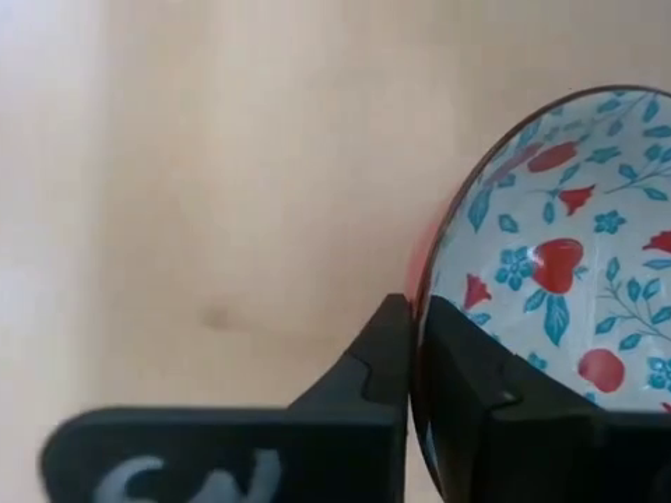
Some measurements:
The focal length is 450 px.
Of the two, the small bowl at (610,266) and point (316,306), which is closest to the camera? the small bowl at (610,266)
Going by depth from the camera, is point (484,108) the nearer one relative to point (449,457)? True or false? false
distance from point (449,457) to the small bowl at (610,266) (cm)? approx. 10.3 centimeters
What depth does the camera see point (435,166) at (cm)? approx. 17.3 centimeters
